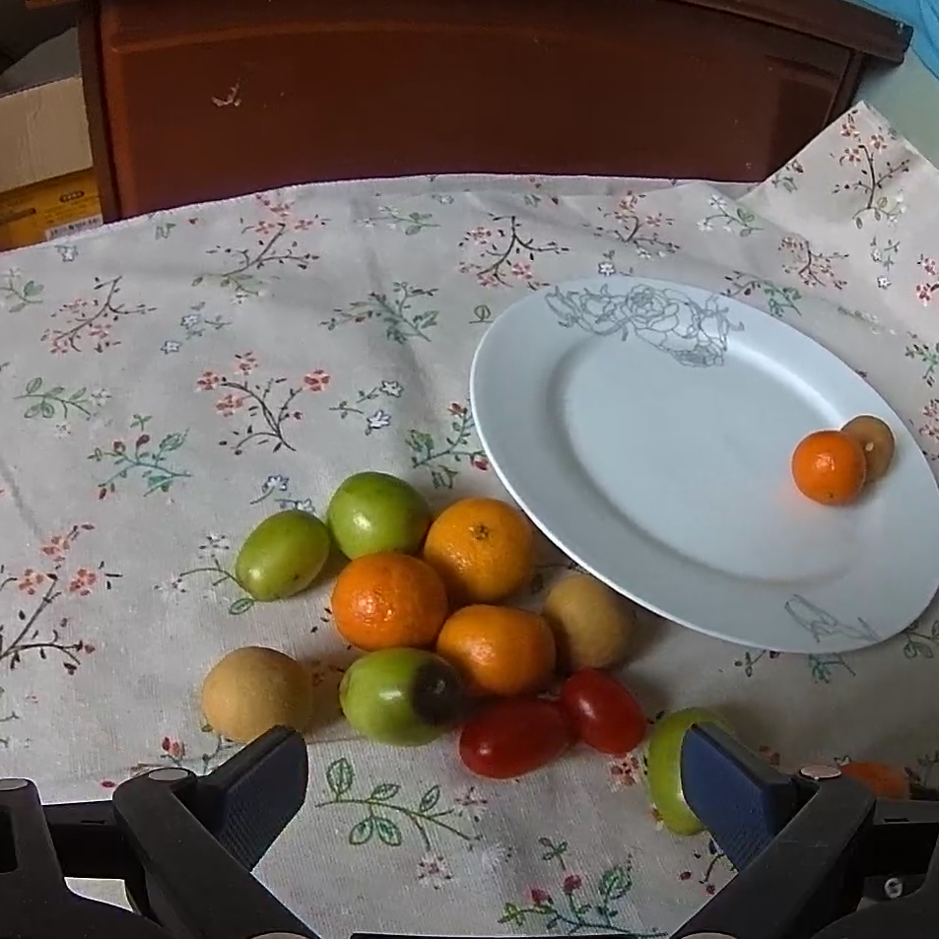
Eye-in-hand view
Given the cardboard box at (15, 161) and the green fruit at (398, 695), the farther one from the lens is the cardboard box.
The distance from the white plate at (639, 414) to the cardboard box at (15, 161) is 18 inches.
